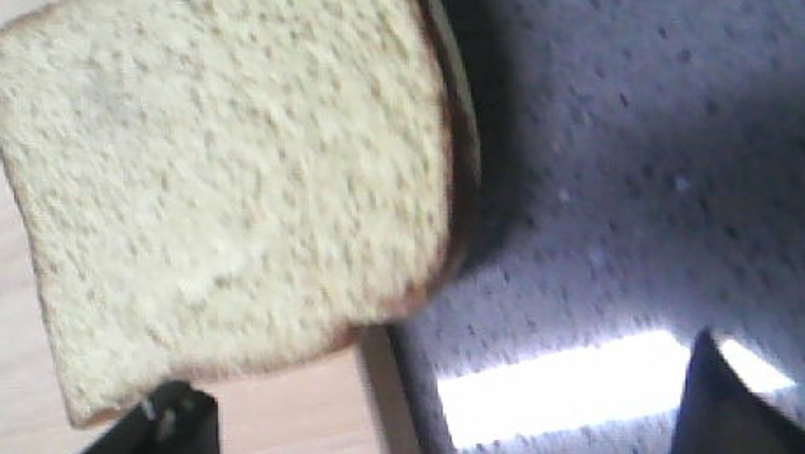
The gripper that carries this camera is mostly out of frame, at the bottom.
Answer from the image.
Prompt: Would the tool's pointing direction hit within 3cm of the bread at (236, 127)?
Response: no

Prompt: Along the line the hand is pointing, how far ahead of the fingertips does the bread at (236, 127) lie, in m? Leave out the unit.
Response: 0.113

